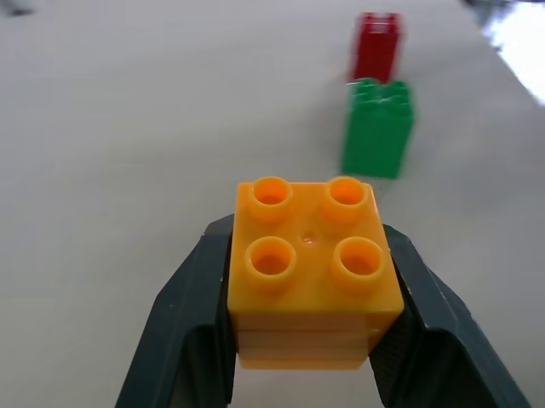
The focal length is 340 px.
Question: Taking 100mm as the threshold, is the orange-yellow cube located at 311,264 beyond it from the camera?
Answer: No.

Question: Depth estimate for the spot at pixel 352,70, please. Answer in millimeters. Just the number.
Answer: 249

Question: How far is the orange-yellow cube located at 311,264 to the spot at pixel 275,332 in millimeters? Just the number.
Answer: 16

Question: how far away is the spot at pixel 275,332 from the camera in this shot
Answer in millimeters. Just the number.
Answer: 67

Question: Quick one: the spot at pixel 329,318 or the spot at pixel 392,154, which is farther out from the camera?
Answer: spot at pixel 392,154

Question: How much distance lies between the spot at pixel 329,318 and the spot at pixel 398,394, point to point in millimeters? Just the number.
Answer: 25

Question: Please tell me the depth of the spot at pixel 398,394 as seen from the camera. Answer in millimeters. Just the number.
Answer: 69

